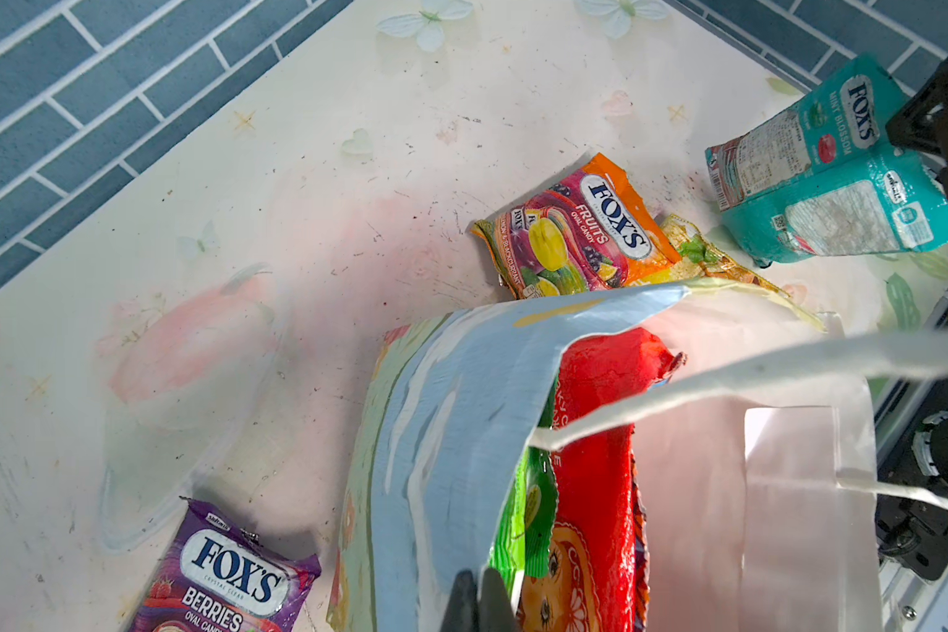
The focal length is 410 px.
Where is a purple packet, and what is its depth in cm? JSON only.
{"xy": [216, 613], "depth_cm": 32.2}
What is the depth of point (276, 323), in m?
0.407
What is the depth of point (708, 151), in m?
0.408
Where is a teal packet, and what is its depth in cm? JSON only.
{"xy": [819, 190], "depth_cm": 30.3}
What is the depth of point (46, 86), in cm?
37.4
